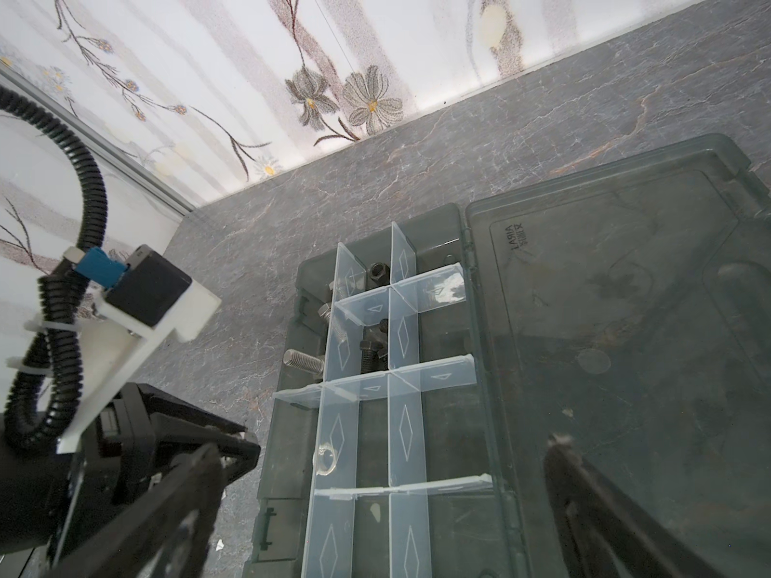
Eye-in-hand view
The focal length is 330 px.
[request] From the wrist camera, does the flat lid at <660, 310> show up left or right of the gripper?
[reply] Right
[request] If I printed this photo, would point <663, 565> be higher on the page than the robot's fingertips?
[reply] No
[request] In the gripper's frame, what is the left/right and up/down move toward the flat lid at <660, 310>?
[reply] 194mm right, 31mm down
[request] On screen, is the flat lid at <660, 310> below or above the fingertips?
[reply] Above
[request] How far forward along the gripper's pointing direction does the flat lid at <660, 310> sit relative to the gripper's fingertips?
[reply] About 132mm
